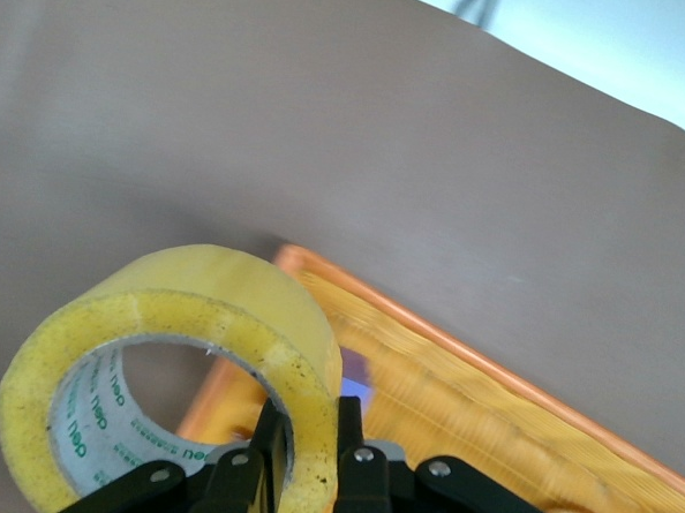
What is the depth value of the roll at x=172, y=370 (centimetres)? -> Approx. 37 cm
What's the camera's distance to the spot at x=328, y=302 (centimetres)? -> Approx. 34 cm
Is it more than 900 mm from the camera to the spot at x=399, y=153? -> No
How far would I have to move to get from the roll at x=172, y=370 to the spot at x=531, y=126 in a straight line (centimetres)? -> Approx. 36 cm
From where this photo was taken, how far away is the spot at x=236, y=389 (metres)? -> Approx. 0.32 m
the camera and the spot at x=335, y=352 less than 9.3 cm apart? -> No
